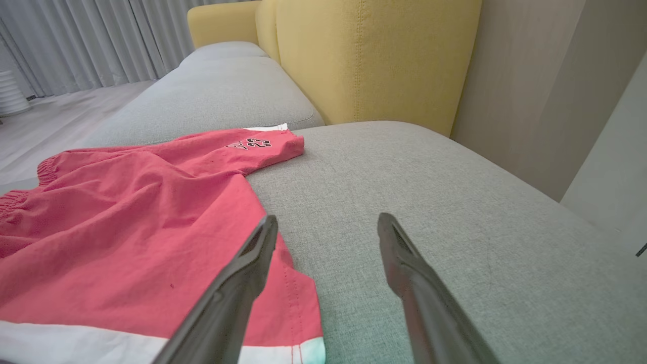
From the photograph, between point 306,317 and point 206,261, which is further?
point 206,261

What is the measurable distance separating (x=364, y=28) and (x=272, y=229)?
522 millimetres

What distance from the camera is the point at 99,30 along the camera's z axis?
2.534 m

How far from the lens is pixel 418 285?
0.072 metres

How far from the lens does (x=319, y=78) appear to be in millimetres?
702

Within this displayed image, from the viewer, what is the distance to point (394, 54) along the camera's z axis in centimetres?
50.3

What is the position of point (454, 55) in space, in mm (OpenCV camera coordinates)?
(288, -323, 539)

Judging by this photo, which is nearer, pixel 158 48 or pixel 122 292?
pixel 122 292

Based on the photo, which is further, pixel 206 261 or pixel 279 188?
pixel 279 188

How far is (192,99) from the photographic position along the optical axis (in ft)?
2.066

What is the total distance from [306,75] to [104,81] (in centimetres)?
331.8

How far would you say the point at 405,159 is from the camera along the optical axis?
31.4cm

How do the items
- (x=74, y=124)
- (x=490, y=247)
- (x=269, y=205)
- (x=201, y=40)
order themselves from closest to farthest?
(x=490, y=247) → (x=269, y=205) → (x=74, y=124) → (x=201, y=40)

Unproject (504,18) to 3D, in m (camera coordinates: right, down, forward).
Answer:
(0.371, -0.380, 0.494)

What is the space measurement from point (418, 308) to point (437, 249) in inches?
5.67

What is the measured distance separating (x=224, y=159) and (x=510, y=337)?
11.72 inches

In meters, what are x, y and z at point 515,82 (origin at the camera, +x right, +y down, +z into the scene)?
(0.400, -0.250, 0.506)

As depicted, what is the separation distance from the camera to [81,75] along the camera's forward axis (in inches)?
105.82

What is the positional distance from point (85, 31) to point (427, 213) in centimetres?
393.9

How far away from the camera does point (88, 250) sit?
0.177m

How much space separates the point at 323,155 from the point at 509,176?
229mm

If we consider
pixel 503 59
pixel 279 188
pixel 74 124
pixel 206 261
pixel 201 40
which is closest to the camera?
pixel 206 261

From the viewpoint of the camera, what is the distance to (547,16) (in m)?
0.420
